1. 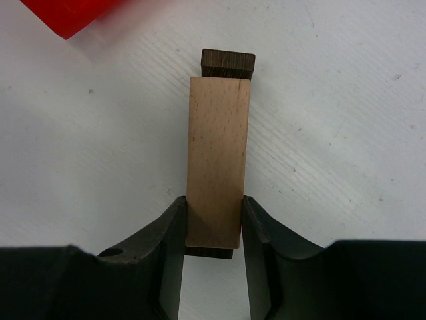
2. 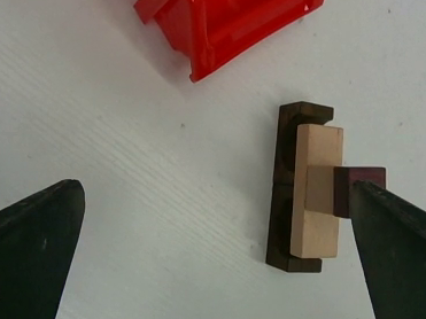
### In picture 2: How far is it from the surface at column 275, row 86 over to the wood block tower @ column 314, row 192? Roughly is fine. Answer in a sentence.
The distance is about 9 cm.

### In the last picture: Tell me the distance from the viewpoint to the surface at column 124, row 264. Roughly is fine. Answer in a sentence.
The camera is 29 cm from the surface at column 124, row 264.

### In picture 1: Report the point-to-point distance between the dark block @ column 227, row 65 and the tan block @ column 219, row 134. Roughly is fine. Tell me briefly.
Close to 4 cm.

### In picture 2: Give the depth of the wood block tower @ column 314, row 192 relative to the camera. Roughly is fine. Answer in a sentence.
It's about 30 cm away.

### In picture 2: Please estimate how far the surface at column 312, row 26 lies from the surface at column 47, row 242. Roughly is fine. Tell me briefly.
Approximately 29 cm.

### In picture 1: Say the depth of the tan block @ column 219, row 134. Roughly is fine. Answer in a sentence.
It's 14 cm away.

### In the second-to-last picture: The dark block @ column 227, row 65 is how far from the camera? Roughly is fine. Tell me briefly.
Estimated at 15 cm.

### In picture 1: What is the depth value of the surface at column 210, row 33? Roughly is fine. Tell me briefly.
17 cm, roughly.

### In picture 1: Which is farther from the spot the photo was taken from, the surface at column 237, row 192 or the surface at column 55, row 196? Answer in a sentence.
The surface at column 55, row 196 sits farther back.

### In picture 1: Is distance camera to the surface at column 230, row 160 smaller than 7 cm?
no

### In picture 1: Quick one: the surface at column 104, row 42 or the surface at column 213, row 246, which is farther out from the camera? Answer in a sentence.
The farther one is the surface at column 104, row 42.

